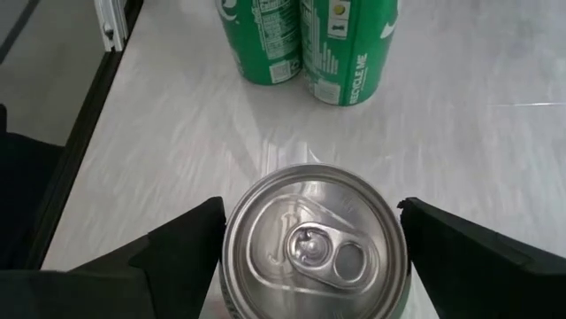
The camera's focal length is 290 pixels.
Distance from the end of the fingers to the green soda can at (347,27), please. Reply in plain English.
The green soda can at (347,27) is 11.7 centimeters away.
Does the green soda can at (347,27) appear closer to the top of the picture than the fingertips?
Yes.
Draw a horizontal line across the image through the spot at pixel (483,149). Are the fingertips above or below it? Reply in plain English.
The fingertips appear below the spot at pixel (483,149) in the image.
